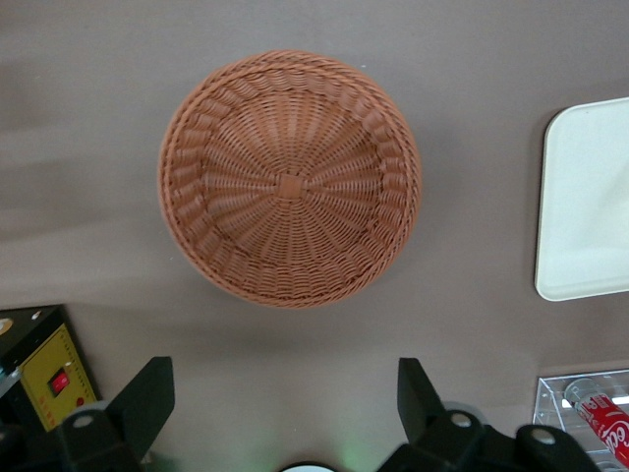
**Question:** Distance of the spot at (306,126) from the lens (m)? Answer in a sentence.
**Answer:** Along the camera's viewing axis, the spot at (306,126) is 0.439 meters out.

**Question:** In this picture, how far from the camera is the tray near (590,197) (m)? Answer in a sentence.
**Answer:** The camera sees the tray near (590,197) at a depth of 0.487 meters.

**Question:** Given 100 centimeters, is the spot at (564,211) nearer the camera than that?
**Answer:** Yes.

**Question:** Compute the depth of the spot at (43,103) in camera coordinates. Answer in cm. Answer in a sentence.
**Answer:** Measured from the camera, the spot at (43,103) is 43.5 centimeters away.

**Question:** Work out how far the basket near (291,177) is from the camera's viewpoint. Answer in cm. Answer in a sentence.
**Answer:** From the lens, the basket near (291,177) is about 46.3 centimeters away.

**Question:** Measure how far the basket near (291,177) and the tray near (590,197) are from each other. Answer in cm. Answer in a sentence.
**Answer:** The vector from the basket near (291,177) to the tray near (590,197) has a length of 38.4 centimeters.

